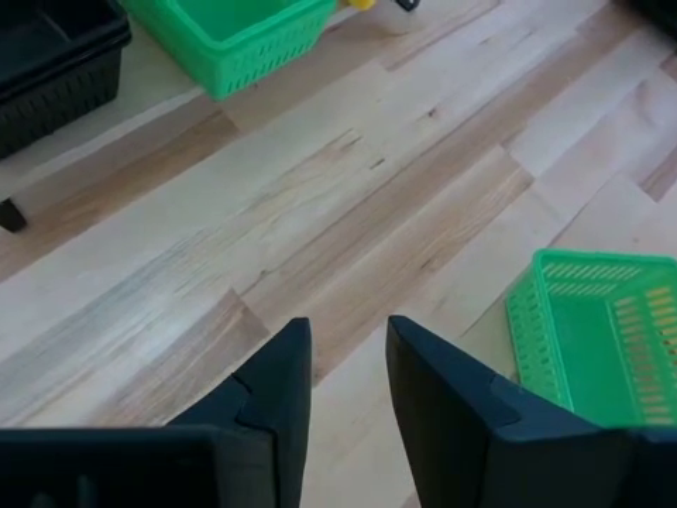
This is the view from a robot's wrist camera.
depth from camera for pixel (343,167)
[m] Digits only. 0.360
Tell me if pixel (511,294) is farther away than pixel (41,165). Yes.
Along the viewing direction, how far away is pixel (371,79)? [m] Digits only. 0.403
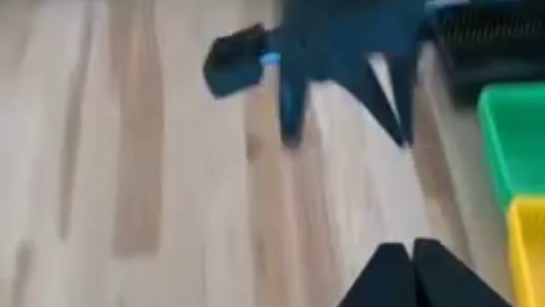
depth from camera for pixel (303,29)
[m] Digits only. 0.312
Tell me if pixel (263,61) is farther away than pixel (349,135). No.
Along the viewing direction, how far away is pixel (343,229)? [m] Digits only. 0.640
